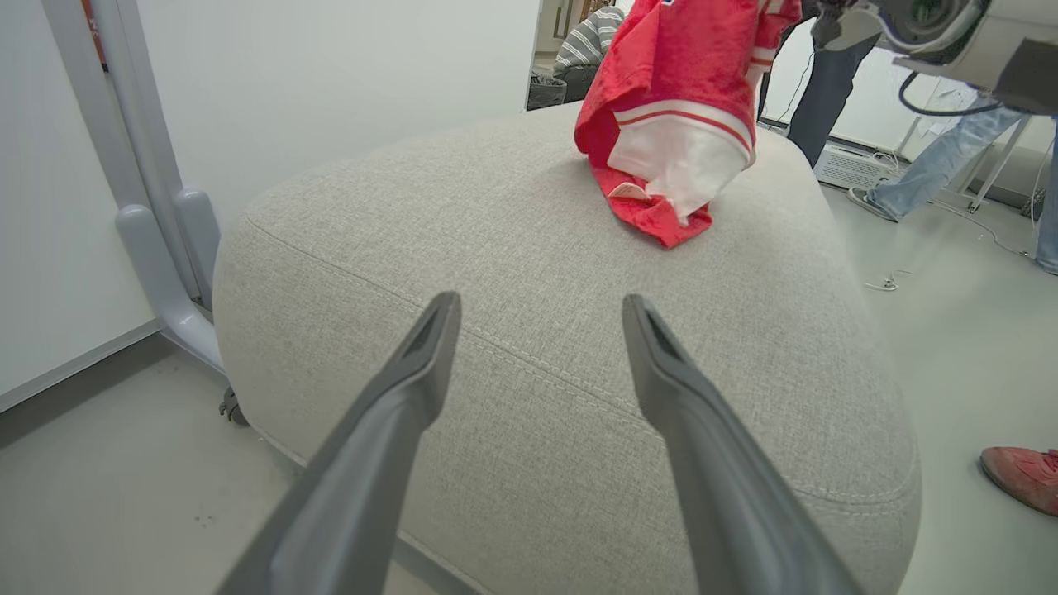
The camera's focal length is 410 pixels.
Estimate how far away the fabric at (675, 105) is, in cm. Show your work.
True size ≈ 12.6 cm
Edge pixels: (596, 80), (754, 130)
Size in pixels = sqrt((754 - 596)^2 + (130 - 80)^2) = 166 px
Depth = focal length * true size / size in pixels = 410 * 12.6 / 166 = 31.1 cm
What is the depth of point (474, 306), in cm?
24.7
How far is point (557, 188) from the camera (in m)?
0.36
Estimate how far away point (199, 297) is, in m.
0.55
